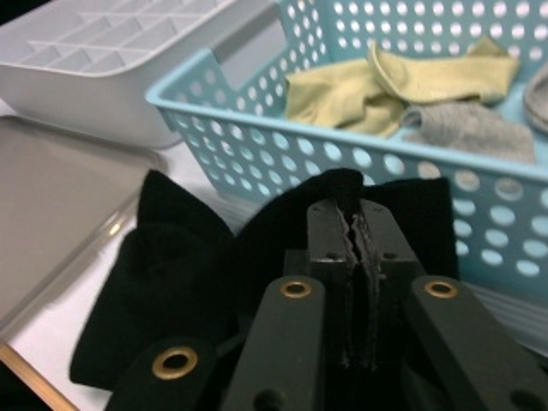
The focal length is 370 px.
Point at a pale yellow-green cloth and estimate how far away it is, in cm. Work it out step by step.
Pixel: (471, 77)
Opposite edges: (372, 71), (516, 71)
Size in pixels = 516 - 372 = 144 px
Real size ≈ 10.8 cm
Depth = focal length · real size / size in pixels = 370 · 10.8 / 144 = 27.8 cm
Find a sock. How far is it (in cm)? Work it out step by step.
Pixel: (461, 125)
Opposite edges: (405, 115), (531, 139)
Size in pixels = √((531 - 405)² + (139 - 115)²) = 128 px
Real size ≈ 7.6 cm
Depth = focal length · real size / size in pixels = 370 · 7.6 / 128 = 22.0 cm
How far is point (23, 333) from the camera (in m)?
0.225
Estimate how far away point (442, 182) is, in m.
0.135
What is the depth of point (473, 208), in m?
0.153
